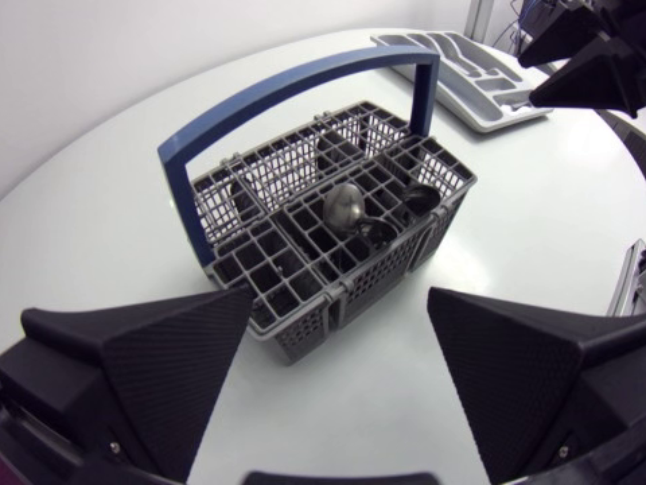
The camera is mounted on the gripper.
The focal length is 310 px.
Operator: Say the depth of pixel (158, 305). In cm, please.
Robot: Depth: 7.3 centimeters.
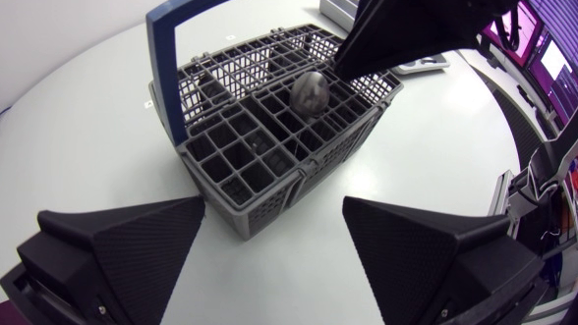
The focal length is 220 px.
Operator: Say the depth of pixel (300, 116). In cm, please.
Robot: Depth: 16.3 centimeters.
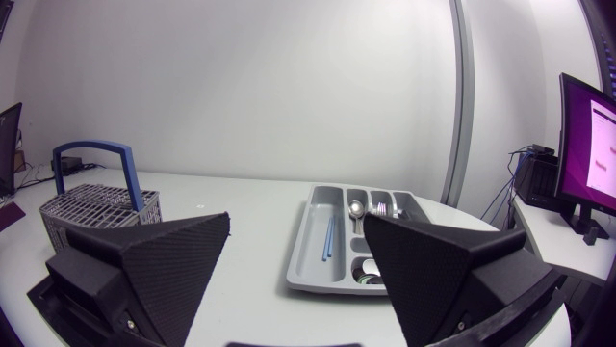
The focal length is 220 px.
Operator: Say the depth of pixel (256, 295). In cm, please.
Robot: Depth: 26.9 centimeters.
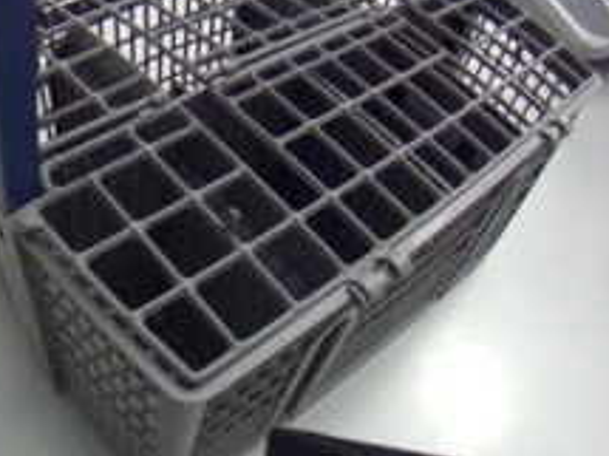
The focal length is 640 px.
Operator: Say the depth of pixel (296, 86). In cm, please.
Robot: Depth: 19.7 centimeters.
